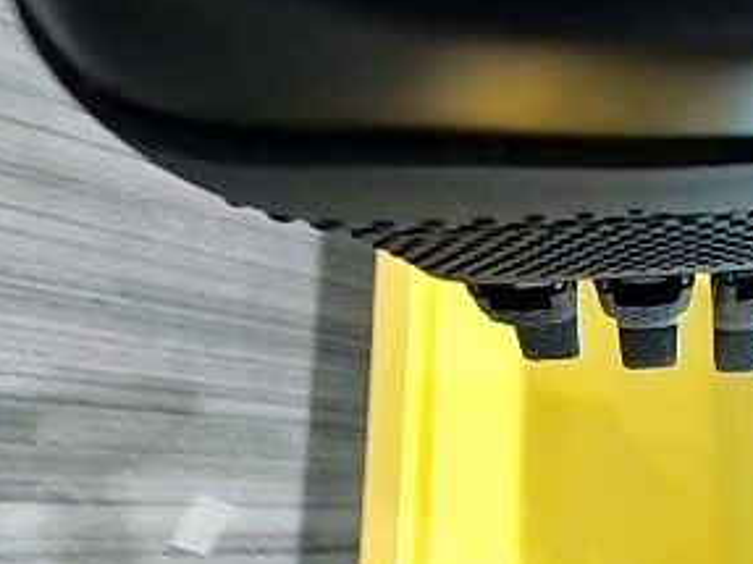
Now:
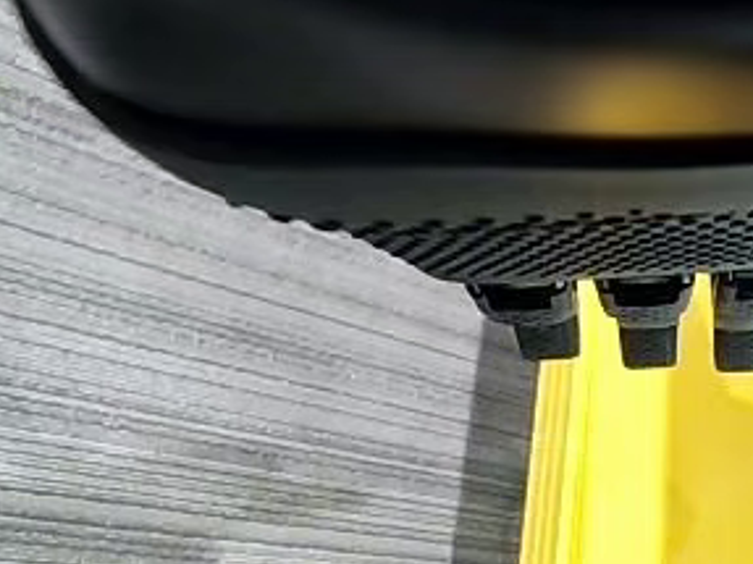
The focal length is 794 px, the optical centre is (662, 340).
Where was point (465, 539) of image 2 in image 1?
[324, 401]
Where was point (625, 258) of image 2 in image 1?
on the gripper
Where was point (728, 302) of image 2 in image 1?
on the gripper
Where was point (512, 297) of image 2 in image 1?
on the gripper
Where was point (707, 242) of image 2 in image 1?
on the gripper
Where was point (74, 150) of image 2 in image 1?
out of view
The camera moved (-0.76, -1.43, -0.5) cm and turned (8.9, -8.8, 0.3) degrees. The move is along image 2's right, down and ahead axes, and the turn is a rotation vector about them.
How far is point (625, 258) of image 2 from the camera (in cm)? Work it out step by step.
In image 1: it moves with the camera, so can't triangulate
Depth ≈ 9.6 cm
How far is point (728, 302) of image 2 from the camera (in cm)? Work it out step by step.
In image 1: it moves with the camera, so can't triangulate
Depth ≈ 13.8 cm
